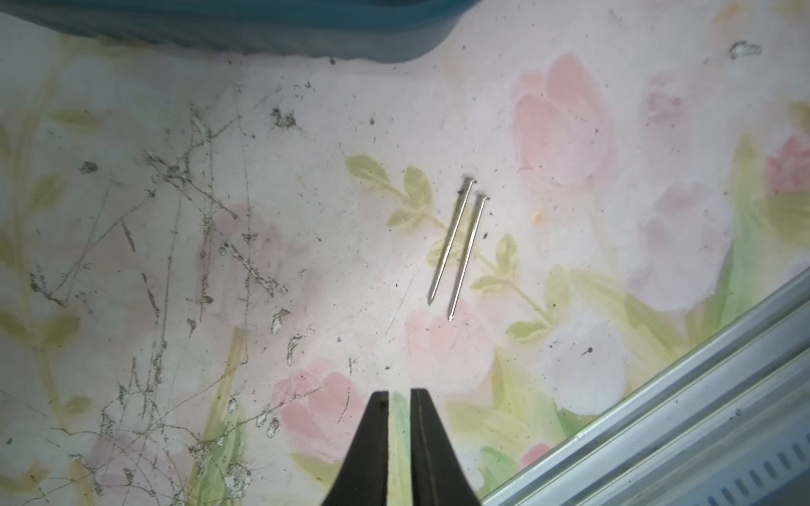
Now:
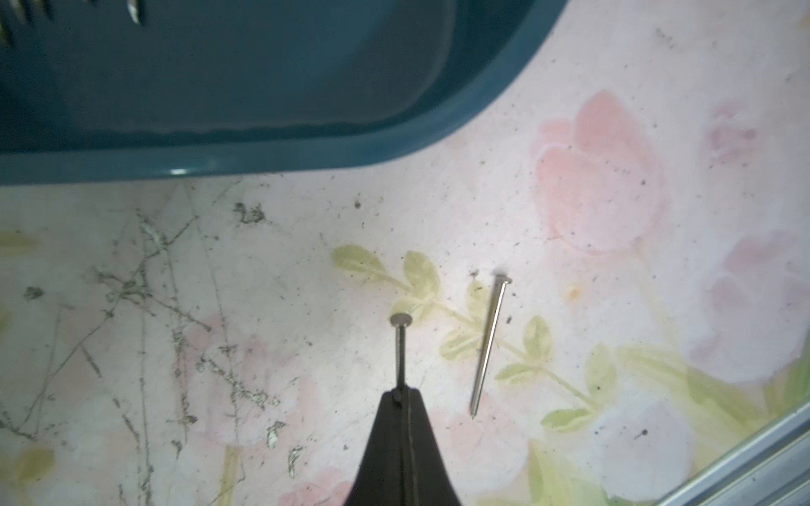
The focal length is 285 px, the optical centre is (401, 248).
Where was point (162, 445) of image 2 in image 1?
[178, 323]
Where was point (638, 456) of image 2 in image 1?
[584, 371]
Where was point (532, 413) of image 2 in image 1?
[499, 322]
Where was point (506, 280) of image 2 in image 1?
[485, 199]
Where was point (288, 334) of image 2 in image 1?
[302, 229]
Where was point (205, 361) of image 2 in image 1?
[228, 246]
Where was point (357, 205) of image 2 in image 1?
[372, 122]
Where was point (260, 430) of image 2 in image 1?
[267, 316]
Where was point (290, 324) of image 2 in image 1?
[305, 220]
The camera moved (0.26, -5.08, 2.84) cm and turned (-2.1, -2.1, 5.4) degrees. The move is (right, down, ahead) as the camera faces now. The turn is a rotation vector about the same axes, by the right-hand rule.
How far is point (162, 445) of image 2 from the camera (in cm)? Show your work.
Match in image 1: (178, 323)
Lens distortion: small, but non-square pixels can throw off triangulation
Depth by eye ~ 15.3 cm
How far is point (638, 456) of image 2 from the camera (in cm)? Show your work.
Match in image 1: (584, 371)
Lens distortion: small, but non-square pixels can throw off triangulation
Depth by eye ~ 15.8 cm
